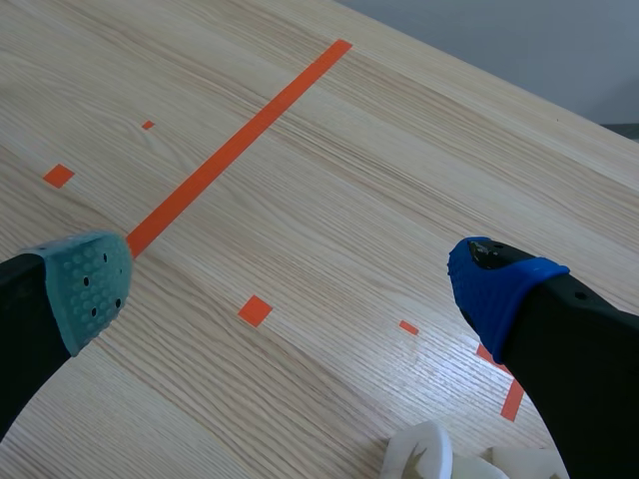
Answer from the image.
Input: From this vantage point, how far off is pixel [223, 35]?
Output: It's roughly 45.1 centimetres from the lens.
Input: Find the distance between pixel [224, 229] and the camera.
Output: 33.3 centimetres, roughly.
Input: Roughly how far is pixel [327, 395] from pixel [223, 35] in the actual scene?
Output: approx 40.8 centimetres
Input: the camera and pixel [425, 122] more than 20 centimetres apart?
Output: Yes.
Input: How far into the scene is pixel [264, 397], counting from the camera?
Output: 27.3 centimetres or so.
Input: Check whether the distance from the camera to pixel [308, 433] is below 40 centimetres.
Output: Yes.
